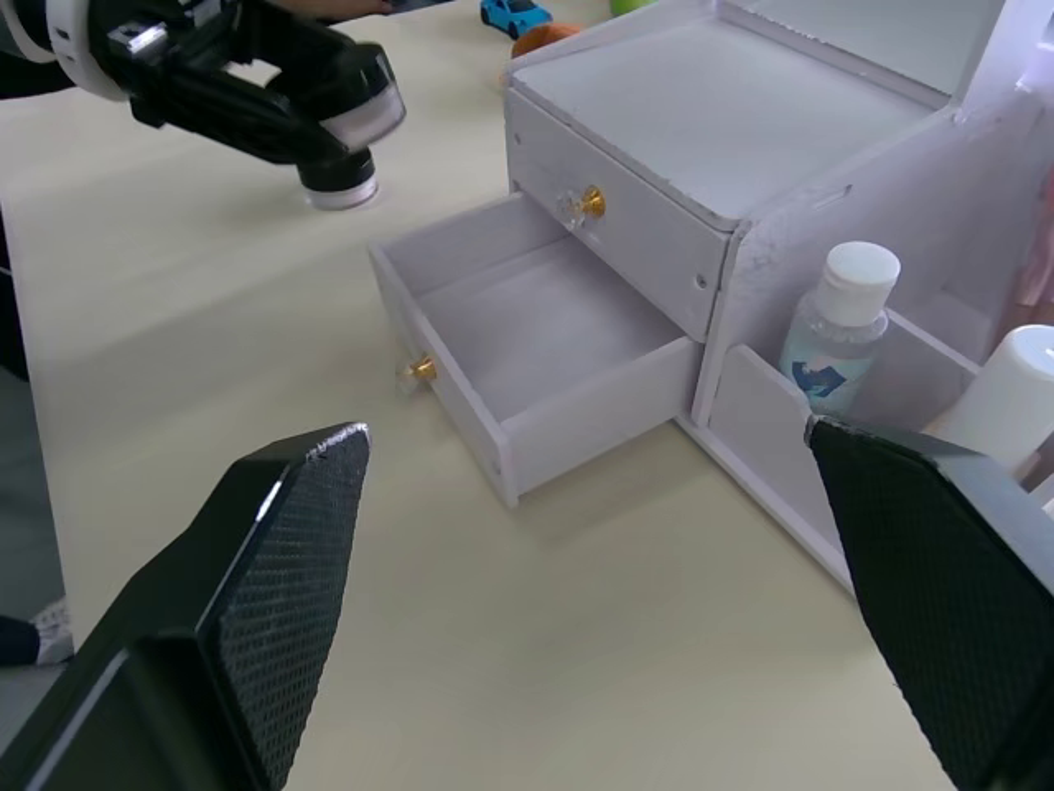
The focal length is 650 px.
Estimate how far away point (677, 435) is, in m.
0.309
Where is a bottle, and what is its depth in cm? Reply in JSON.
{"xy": [840, 322], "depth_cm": 21.8}
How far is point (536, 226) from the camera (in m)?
0.363
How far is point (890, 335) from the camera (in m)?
0.252
